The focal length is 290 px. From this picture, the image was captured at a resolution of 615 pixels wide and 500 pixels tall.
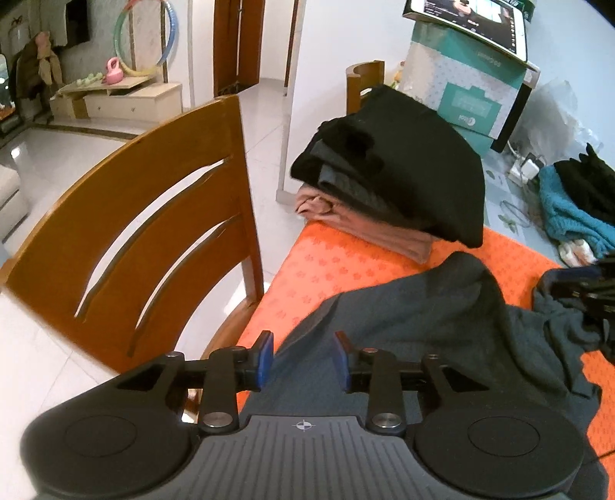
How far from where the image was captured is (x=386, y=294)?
1.077 feet

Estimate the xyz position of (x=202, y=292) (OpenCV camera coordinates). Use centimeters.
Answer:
(-19.0, 4.5, 51.8)

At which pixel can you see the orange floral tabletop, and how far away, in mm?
[334, 265], 354 mm

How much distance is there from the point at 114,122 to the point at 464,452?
3131 mm

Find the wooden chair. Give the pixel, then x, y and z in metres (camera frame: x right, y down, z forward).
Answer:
(146, 230), at (-0.222, -0.054, 0.363)

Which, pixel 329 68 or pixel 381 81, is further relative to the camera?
pixel 329 68

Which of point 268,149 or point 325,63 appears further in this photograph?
point 268,149

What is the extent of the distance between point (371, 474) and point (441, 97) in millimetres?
451

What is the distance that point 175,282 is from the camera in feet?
1.49

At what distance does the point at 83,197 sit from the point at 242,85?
3.53 metres

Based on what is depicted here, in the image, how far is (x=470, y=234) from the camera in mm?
286

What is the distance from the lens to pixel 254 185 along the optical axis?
5.560 feet

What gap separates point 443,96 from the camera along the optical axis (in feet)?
1.08

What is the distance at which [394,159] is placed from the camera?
0.842ft

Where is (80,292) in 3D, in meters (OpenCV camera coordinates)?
(-0.248, 0.026, 0.250)

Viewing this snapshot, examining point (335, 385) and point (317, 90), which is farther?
point (317, 90)

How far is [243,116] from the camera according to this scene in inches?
91.41

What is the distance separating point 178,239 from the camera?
42.2cm

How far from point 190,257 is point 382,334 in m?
0.35
